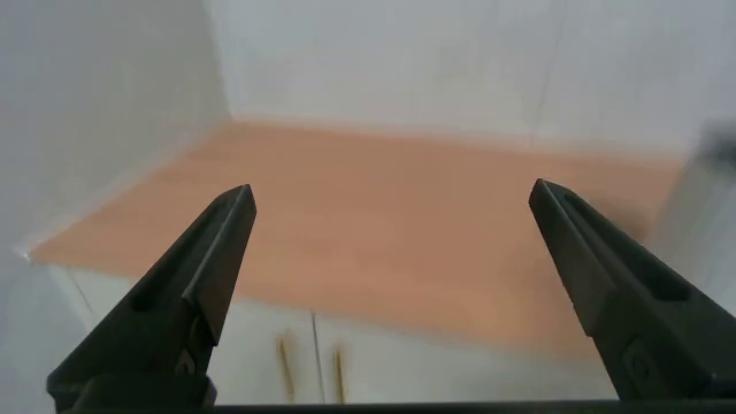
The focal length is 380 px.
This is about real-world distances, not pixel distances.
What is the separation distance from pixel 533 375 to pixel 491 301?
0.346 ft

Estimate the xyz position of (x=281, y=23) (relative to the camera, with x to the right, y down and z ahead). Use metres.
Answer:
(-0.196, -0.431, 0.850)

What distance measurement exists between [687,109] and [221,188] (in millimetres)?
957

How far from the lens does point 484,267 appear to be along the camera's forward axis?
0.505 meters

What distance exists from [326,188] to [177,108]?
0.421 metres

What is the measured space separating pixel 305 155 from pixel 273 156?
6.7 centimetres

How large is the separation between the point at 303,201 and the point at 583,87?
0.644 metres

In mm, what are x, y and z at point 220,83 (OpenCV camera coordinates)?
(-375, -329, 952)

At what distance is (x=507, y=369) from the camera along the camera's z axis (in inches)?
18.03

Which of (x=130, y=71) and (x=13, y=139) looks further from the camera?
(x=130, y=71)

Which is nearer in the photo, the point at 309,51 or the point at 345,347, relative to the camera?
the point at 345,347

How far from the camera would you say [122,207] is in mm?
623

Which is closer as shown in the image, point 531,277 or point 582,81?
point 531,277

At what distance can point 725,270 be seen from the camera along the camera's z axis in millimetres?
359

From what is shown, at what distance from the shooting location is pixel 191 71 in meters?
0.851

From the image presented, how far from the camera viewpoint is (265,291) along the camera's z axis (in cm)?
46.7

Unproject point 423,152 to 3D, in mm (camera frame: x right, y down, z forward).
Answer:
(123, -129, 809)

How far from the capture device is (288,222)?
1.933 ft

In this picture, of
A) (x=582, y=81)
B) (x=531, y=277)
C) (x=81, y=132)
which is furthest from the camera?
(x=582, y=81)

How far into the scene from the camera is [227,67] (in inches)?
36.98

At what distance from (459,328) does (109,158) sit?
26.41 inches

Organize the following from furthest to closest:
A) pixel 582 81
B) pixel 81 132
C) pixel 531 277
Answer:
pixel 582 81 > pixel 81 132 > pixel 531 277

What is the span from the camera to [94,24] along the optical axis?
2.030 ft
